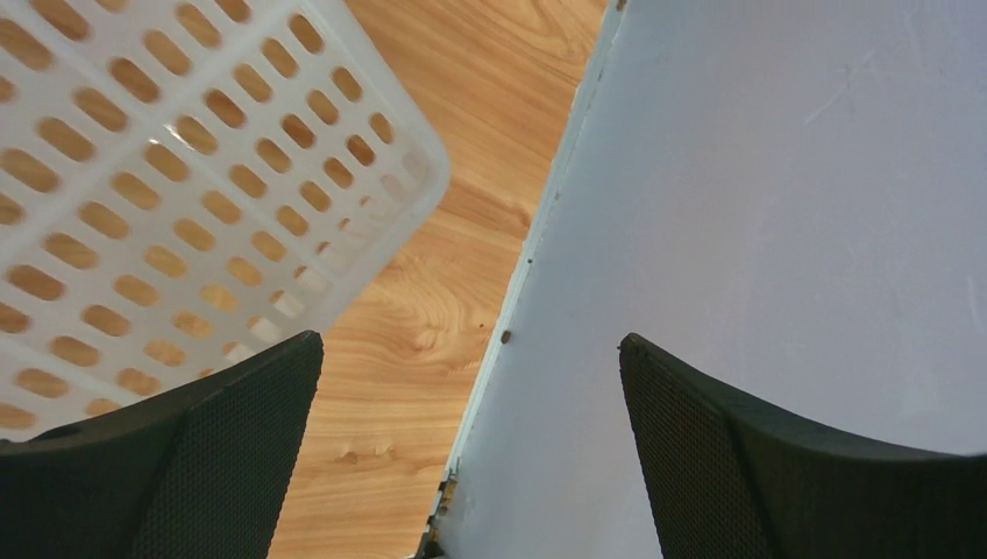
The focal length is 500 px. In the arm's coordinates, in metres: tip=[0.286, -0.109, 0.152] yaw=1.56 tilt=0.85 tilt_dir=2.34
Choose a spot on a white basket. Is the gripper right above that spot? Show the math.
White basket: at (224, 162)
Spot straight below the gripper: (307, 251)
Error right in the image ≈ -0.032 m
Error up in the image ≈ 0.046 m
Image right, in the arm's axes = (cos(yaw), sin(yaw)) = (cos(1.56), sin(1.56)) = (0.011, 1.000)
Image up, in the arm's axes = (-sin(yaw), cos(yaw)) = (-1.000, 0.011)
Move = error right × image right + error up × image up = -0.032 × (0.011, 1.000) + 0.046 × (-1.000, 0.011) = (-0.046, -0.031) m
Goal = tip + move = (0.286, -0.109) + (-0.046, -0.031) = (0.240, -0.140) m
Distance to move = √((-0.046)² + (-0.031)²) = 0.055 m
Lined up (within 0.02 m)? 0.055 ≥ 0.02, so no
